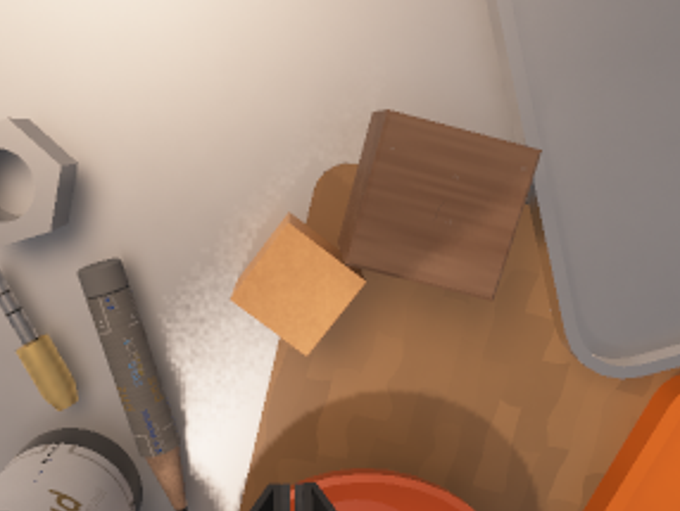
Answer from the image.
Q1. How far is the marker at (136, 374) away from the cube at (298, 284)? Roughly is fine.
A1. My estimate is 7 cm.

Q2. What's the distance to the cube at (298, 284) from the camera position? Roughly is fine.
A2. I'd estimate 24 cm.

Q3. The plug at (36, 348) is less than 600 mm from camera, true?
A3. Yes

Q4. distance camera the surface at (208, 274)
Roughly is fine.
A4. Roughly 28 cm.

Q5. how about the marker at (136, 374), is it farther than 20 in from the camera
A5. No

